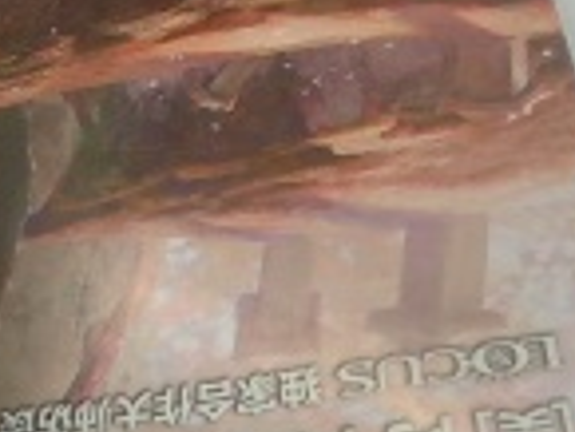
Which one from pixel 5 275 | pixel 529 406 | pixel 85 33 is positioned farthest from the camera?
pixel 85 33

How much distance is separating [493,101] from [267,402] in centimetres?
4.4

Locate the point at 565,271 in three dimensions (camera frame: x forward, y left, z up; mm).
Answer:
(87, -28, -6)

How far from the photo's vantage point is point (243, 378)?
8.9cm

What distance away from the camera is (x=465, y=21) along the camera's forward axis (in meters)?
0.11

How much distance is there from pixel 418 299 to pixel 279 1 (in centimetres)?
5.0

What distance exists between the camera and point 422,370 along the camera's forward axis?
8.4 centimetres

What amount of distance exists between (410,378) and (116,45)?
66 millimetres

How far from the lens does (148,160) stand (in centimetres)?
10.9

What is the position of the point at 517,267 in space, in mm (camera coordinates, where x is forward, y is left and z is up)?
(88, -23, -5)

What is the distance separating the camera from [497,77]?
0.10 meters

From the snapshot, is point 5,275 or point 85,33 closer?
point 5,275

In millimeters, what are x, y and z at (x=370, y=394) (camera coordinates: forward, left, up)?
(84, -8, -18)

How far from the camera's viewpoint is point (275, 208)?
0.328 feet

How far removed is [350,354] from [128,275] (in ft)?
0.09

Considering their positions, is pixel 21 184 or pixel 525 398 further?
pixel 21 184

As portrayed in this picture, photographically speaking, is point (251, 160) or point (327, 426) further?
point (251, 160)

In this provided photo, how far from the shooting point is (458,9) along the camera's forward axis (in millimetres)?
110

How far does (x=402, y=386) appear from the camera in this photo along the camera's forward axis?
0.08m

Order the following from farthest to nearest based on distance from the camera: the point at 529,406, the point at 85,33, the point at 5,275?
the point at 85,33 > the point at 5,275 > the point at 529,406

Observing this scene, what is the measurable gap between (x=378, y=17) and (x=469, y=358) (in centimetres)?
4.9

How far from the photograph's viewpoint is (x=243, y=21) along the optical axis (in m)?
0.12
